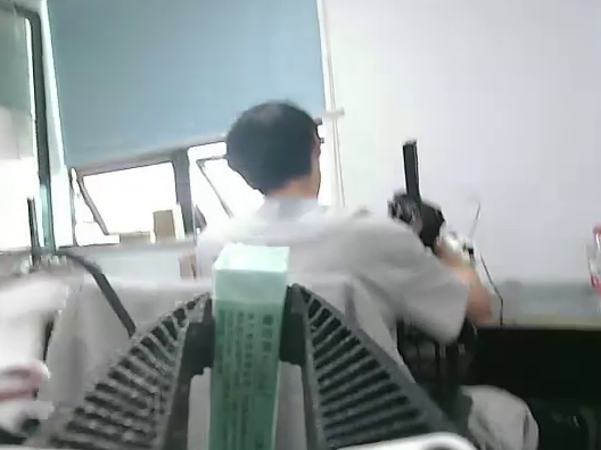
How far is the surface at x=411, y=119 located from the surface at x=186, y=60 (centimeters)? I get 101.6 cm.
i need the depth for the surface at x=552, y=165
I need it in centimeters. Approximately 153.7 cm.
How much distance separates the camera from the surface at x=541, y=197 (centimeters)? Roughly 155.8 cm from the viewpoint.
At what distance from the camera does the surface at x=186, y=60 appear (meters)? 2.151 m, roughly.
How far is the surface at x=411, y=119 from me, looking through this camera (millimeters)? Around 1718 mm.
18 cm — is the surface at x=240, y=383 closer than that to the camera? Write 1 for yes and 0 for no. 1
